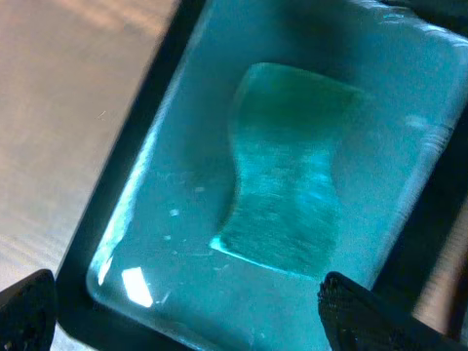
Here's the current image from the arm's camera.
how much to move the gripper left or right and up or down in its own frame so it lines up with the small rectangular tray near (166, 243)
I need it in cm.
1.5 centimeters to the left, then 6.3 centimeters down

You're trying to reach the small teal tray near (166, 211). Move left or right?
Left

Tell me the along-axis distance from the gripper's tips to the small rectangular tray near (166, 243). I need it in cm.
10.1 centimeters

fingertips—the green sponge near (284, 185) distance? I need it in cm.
10.4 centimeters

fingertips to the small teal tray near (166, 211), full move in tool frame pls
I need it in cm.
1.4 centimeters to the left, then 4.3 centimeters down, then 11.1 centimeters forward

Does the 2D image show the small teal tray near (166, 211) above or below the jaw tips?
Above

